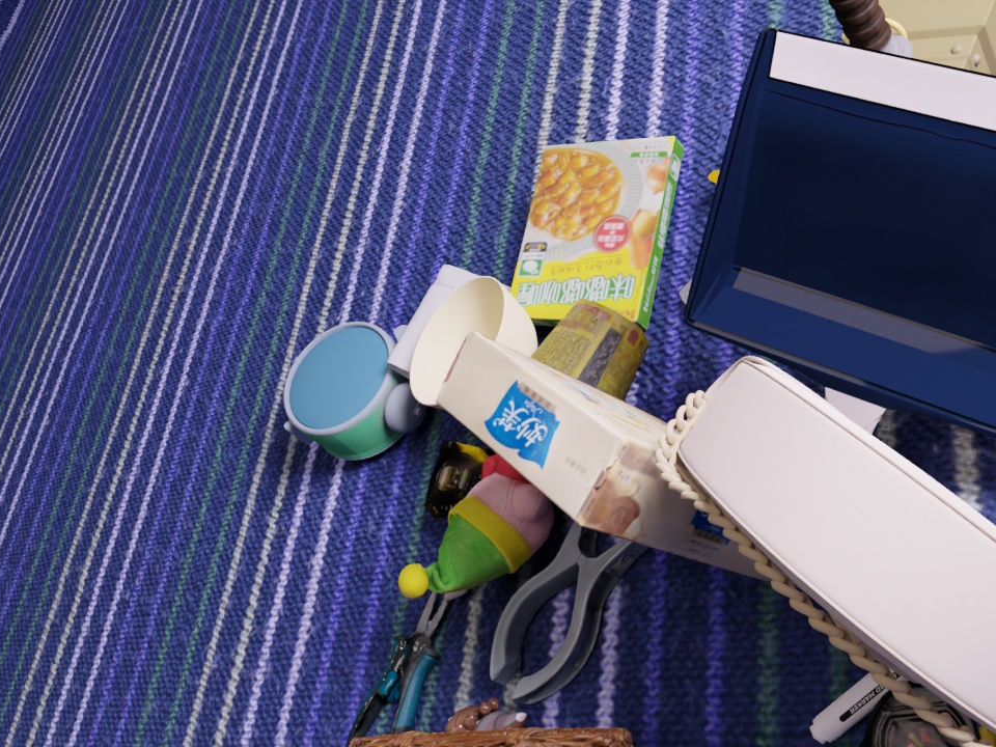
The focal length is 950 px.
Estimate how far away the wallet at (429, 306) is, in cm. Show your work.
Opposite edges: (462, 269), (391, 369)
Physical span ≈ 11.2 cm
Span in the image = sqrt((462 - 391)^2 + (369 - 269)^2) = 123 px
Distance = focal length * physical span / span in the image = 950 * 11.2 / 123 = 86.5 cm
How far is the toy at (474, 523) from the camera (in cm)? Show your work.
Opposite edges: (504, 460), (407, 598)
Physical span ≈ 12.8 cm
Span in the image = sqrt((504 - 407)^2 + (598 - 460)^2) = 169 px
Distance = focal length * physical span / span in the image = 950 * 12.8 / 169 = 72.0 cm
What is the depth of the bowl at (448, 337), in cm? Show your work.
Opposite edges: (408, 377), (529, 315)
Physical span ≈ 11.3 cm
Span in the image = sqrt((529 - 408)^2 + (377 - 315)^2) = 136 px
Distance = focal length * physical span / span in the image = 950 * 11.3 / 136 = 78.9 cm
